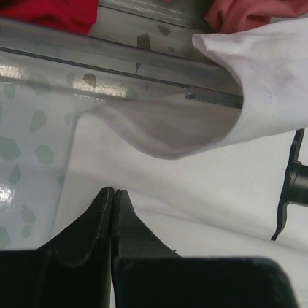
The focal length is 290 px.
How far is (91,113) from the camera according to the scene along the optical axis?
0.677ft

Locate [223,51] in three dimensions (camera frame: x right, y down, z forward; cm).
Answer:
(3.7, -5.6, 15.7)

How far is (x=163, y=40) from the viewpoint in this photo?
0.217 meters

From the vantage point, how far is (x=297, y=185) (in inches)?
11.15

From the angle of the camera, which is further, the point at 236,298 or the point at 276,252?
the point at 276,252

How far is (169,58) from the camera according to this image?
0.431 ft

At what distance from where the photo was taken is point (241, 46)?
0.163 meters

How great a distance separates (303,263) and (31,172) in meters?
0.275

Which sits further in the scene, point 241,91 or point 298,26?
point 298,26

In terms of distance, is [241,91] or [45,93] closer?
[241,91]

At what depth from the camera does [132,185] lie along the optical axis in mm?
226

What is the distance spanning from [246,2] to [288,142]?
0.138 metres

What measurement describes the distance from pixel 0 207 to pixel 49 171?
4.2 centimetres

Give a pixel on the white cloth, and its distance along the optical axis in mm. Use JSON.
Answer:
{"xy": [220, 212], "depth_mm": 259}

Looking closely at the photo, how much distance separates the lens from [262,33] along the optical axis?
0.559 feet

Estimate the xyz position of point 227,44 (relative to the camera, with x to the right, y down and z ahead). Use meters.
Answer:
(0.041, -0.062, 0.161)

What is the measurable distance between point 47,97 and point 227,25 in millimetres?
133

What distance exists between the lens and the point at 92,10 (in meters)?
0.179
